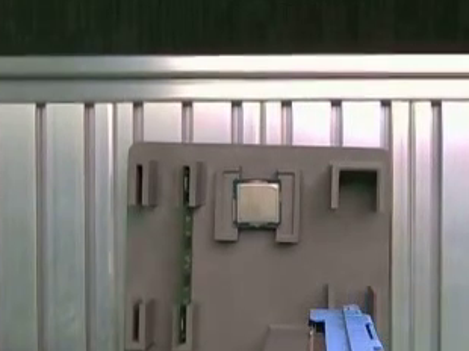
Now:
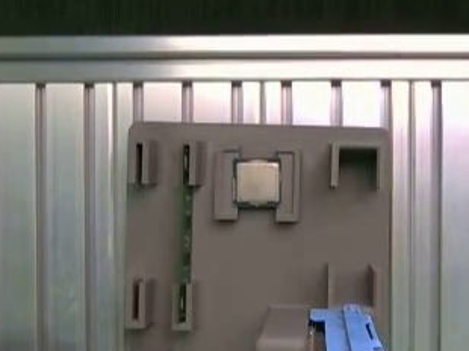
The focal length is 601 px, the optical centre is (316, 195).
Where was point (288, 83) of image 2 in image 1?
[288, 104]
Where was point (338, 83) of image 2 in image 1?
[338, 104]
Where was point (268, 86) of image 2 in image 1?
[268, 107]
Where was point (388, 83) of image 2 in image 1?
[387, 104]
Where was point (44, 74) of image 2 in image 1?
[44, 94]
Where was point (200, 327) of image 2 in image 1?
[200, 348]
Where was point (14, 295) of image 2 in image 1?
[14, 315]
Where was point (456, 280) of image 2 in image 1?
[456, 300]
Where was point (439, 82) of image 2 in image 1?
[439, 102]
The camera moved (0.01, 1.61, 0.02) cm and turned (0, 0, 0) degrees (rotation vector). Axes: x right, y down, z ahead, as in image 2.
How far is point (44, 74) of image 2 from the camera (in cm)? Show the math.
Match in image 1: (44, 94)
Lens distortion: small
Corrected for the turn = (44, 94) rotated by (0, 0, 0) degrees = (44, 94)
Parallax in y = 94 - 74 = 20 px
Pixels from centre = 94 - 195 = -101 px
Depth = (focal length * move down - pixels from centre * move ahead) / parallax = (601 * 1.61 - (-101) * 0.02) / 20 = (967.61 - (-2.02)) / 20 = 969.63 / 20 = 48.5 cm
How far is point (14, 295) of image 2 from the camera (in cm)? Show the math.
Match in image 1: (14, 315)
Lens distortion: small
Corrected for the turn = (14, 315) rotated by (0, 0, 0) degrees = (14, 315)
Parallax in y = 315 - 295 = 20 px
Pixels from centre = 315 - 195 = 120 px
Depth = (focal length * move down - pixels from centre * move ahead) / parallax = (601 * 1.61 - 120 * 0.02) / 20 = (967.61 - 2.4) / 20 = 965.21 / 20 = 48.3 cm
